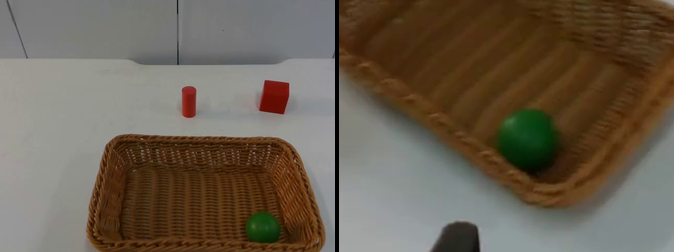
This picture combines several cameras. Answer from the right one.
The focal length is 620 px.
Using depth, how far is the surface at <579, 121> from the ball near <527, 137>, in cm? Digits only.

6.2

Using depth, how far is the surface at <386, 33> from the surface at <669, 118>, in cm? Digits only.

25.7

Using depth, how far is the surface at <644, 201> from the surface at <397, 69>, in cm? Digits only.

23.2

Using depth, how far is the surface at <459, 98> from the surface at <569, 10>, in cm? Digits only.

12.1

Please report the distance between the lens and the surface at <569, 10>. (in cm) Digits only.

52.9

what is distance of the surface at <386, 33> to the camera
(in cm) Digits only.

56.0

